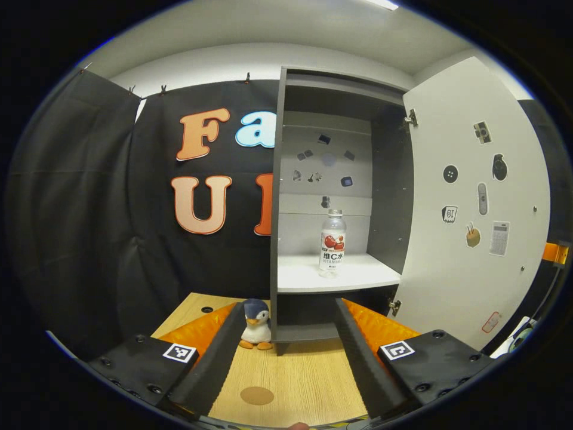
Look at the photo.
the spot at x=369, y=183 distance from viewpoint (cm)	69
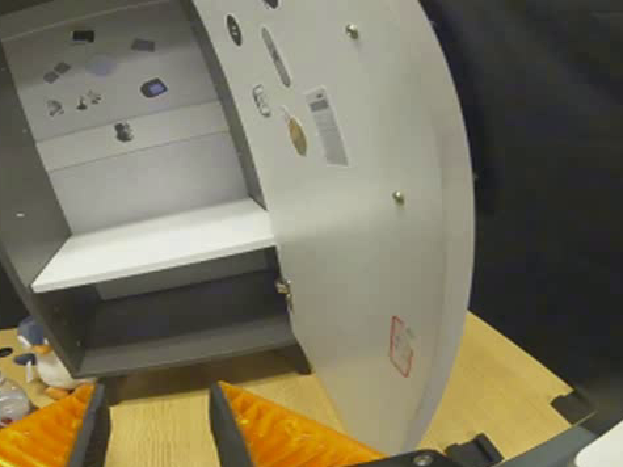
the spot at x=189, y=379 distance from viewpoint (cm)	70
